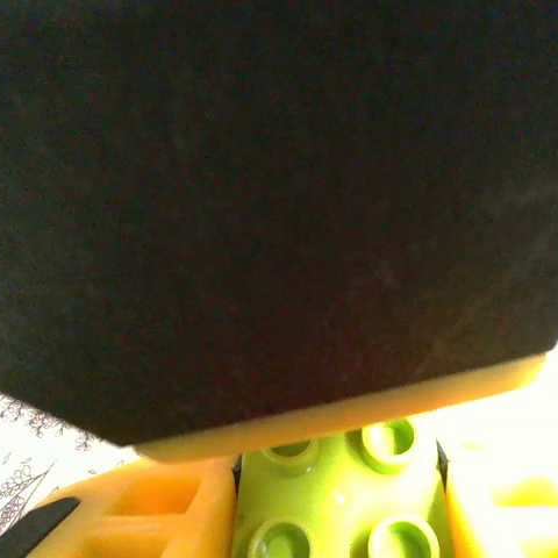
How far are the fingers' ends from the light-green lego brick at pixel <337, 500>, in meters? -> Something like 0.03 m.
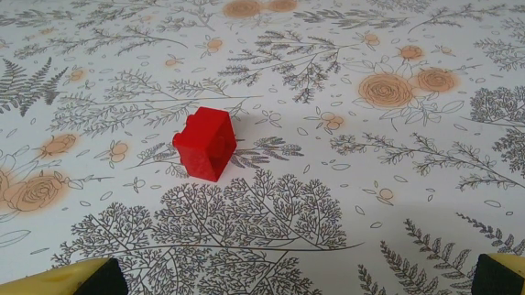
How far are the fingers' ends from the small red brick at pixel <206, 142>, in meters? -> Something like 0.12 m.
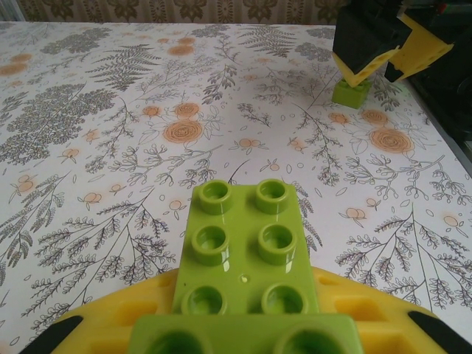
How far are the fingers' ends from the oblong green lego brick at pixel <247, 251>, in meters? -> Something like 0.03 m.
